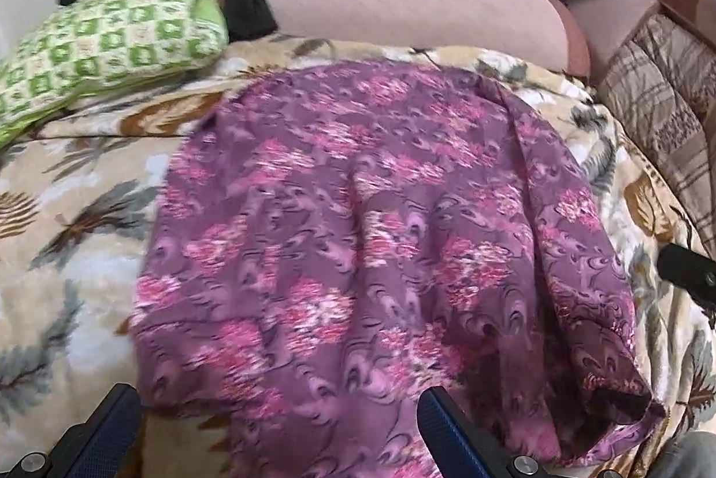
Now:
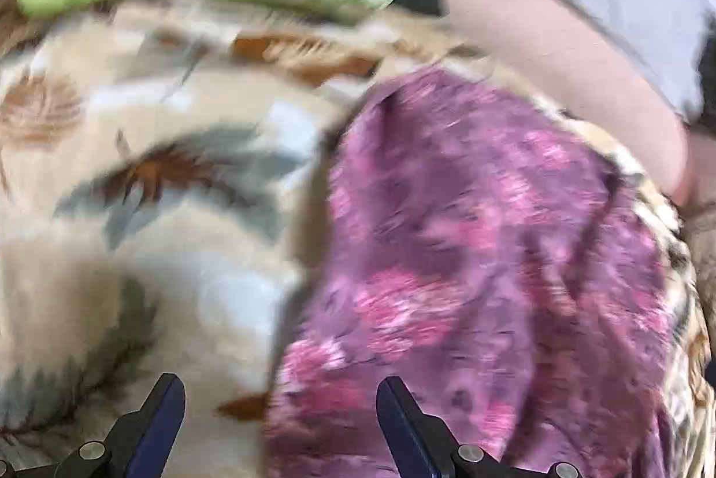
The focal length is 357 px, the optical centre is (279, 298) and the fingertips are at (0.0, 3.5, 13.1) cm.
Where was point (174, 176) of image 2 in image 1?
[90, 224]
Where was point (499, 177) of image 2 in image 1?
[312, 132]
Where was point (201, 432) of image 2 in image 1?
[108, 347]
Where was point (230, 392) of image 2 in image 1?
[119, 321]
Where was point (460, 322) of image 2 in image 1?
[248, 234]
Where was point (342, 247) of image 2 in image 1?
[167, 223]
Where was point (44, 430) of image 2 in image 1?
[33, 373]
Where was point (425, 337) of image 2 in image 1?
[232, 253]
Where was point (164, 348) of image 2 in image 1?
[86, 309]
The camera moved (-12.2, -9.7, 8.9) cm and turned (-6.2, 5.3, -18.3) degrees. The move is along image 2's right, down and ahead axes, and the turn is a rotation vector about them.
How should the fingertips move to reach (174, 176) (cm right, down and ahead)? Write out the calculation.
In image 1: (90, 224)
Lens distortion: too large to triangulate
Depth by eye ≈ 21.5 cm
Right of the camera ≈ -6.8 cm
Down from the camera ≈ -7.9 cm
Offset = (right, down, depth) − fingertips = (-6.8, -7.9, 21.5) − (0.0, 3.5, 13.1) = (-6.8, -11.4, 8.4) cm
Between the fingers? no
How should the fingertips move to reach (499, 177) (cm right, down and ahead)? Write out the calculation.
In image 1: (312, 132)
Lens distortion: too large to triangulate
Depth by eye ≈ 25.3 cm
Right of the camera ≈ 19.0 cm
Down from the camera ≈ -10.4 cm
Offset = (right, down, depth) − fingertips = (19.0, -10.4, 25.3) − (0.0, 3.5, 13.1) = (19.0, -13.9, 12.2) cm
Between the fingers? no
